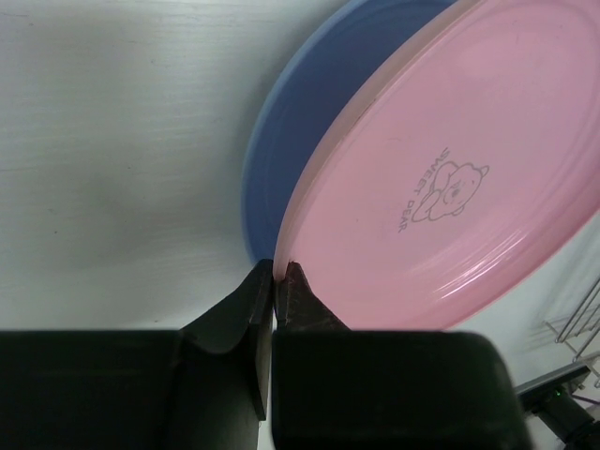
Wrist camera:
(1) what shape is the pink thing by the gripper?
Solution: Oval as seen here
(2) At what distance from the camera does pixel (434, 70) appear? Reply in plain English.
Solution: Maybe 122 millimeters.
(3) Give me the direct distance from the pink plate near (450, 187) to the blue plate near (300, 131). Reply in plain English.
Solution: Around 77 millimeters, point to point.
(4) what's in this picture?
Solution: A wrist camera view of black gripper fingers at the edge of a pink plate, with a blue plate behind it on a whitish surface and part of a wire rack at the lower right.
(5) How much distance separates the camera from the blue plate near (300, 131)? Reply in plain English.
Solution: It's roughly 184 millimeters from the lens.
(6) Compare the depth of pixel (532, 212) and the pink plate near (450, 187). Which is farther? Reply in plain English.
Solution: Pixel (532, 212) is farther.
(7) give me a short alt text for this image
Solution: A black gripper at the rim of a pink plate with a bear drawing, above a blue plate on a pale surface.
